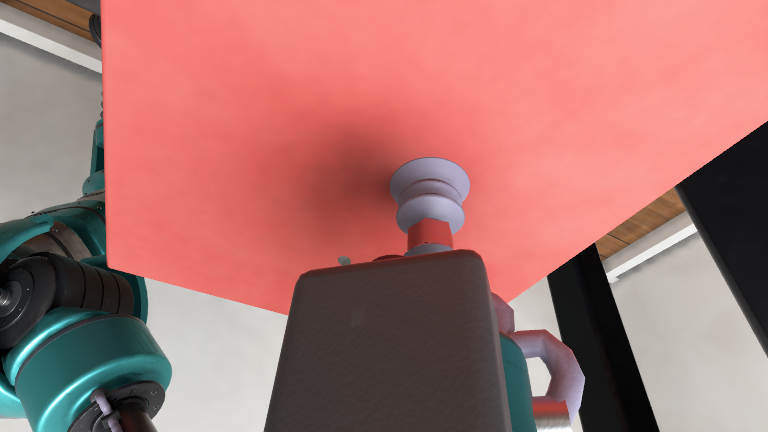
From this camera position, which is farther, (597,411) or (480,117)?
(597,411)

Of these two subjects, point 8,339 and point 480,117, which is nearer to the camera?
point 480,117

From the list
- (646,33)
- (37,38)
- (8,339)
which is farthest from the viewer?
(37,38)

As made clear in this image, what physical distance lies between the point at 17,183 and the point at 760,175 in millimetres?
1569

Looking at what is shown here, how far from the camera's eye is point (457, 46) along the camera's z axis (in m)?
0.10

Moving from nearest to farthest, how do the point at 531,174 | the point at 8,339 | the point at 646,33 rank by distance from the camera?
the point at 646,33
the point at 531,174
the point at 8,339

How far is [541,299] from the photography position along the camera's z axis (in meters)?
1.92

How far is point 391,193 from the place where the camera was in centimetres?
13.7

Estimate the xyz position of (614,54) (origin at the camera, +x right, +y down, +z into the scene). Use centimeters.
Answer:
(5.3, -3.7, 10.0)

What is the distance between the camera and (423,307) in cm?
6.1

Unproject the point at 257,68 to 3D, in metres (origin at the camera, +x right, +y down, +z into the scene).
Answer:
(-0.032, -0.037, 0.108)

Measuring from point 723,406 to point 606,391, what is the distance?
1670 mm

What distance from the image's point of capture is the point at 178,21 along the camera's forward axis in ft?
0.33

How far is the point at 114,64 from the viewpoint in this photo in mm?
109

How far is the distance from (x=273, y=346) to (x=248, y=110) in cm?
120.3

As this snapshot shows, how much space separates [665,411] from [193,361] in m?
1.81

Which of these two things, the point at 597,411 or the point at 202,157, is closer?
the point at 202,157

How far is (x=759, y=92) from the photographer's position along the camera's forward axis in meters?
0.10

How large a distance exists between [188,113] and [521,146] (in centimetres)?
9.3

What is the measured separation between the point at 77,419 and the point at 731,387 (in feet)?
6.62

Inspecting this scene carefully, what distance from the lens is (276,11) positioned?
97 mm

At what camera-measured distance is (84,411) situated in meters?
0.32

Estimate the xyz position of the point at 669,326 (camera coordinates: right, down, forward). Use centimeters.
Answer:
(123.0, 47.6, 185.9)
